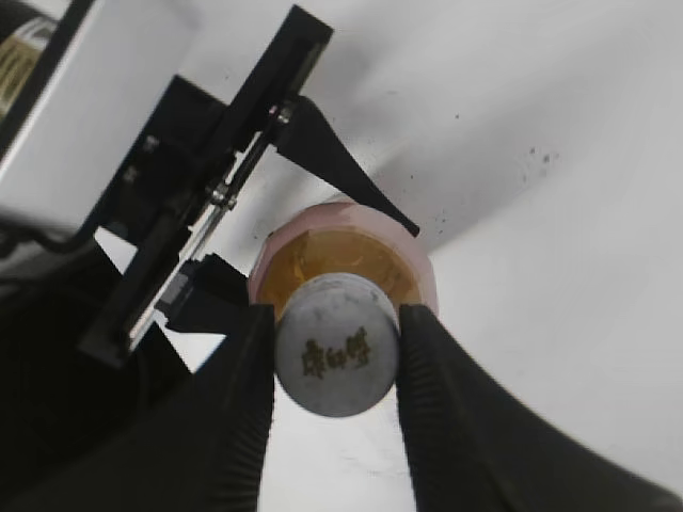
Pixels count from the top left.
Depth of the cap @ (335, 354) from the viewer?
=> The camera is separated from the cap @ (335, 354) by 0.109 m.
how far past the point at (433, 460) is the point at (465, 238), depth-wise
=> How much farther the point at (465, 238) is than the point at (433, 460) from the camera: 0.240 m.
Is the point at (232, 26) nearer the camera than the point at (126, 283), or is it the reverse?
=> Weighing the point at (232, 26) against the point at (126, 283) for camera distance, the nearer is the point at (126, 283).
For the point at (308, 324) and the point at (410, 115), which is farther from the camera?
=> In terms of distance to the camera, between the point at (308, 324) and the point at (410, 115) the larger belongs to the point at (410, 115).
Checking: how far is the point at (126, 283) from the cap @ (335, 354)?
=> The segment joining the point at (126, 283) and the cap @ (335, 354) has a length of 0.116 m.
